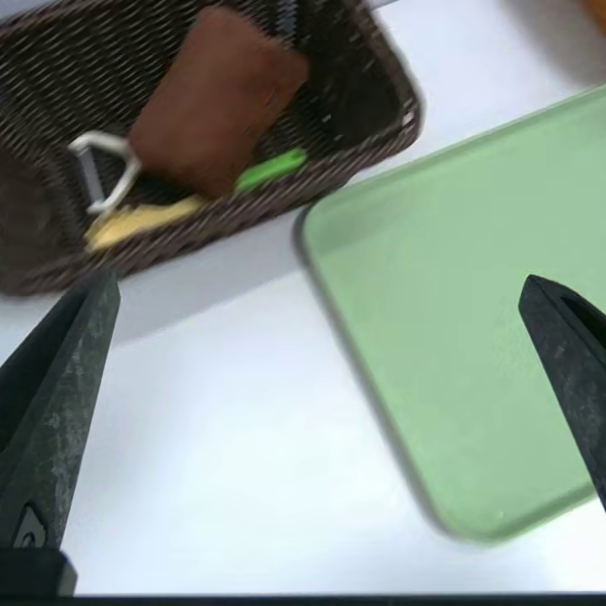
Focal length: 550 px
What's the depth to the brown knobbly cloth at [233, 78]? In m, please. 0.372 meters.
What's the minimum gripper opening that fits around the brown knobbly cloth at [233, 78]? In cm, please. 7.9 centimeters.
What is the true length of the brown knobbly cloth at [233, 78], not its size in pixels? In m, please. 0.121 meters.
